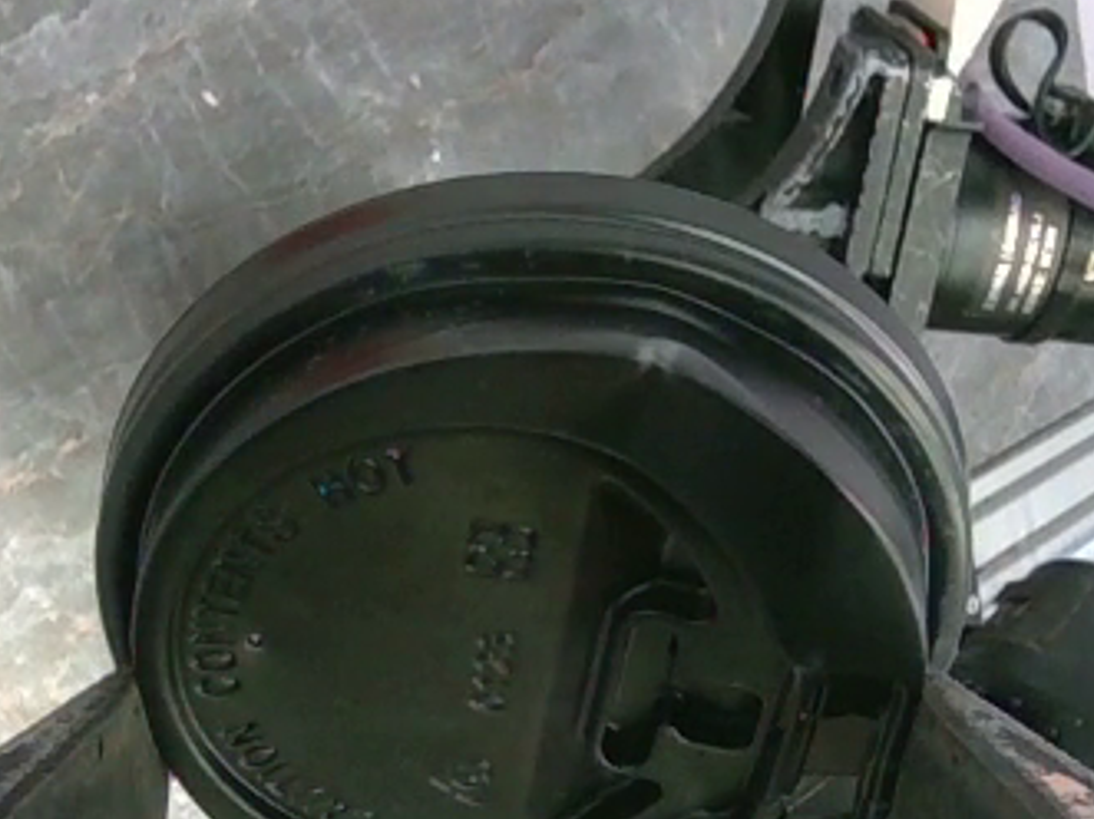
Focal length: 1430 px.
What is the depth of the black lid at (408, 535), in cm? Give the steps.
Physical size ~ 8.0 cm
Edges: (109, 492), (959, 614)
Size in the image = sqrt((959 - 109)**2 + (614 - 492)**2) = 859 px
Distance from the camera = focal length * physical size / size in the image = 1430 * 8.0 / 859 = 13.3 cm
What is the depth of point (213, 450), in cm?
12.3
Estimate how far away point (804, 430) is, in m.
0.119
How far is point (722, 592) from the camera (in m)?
0.125
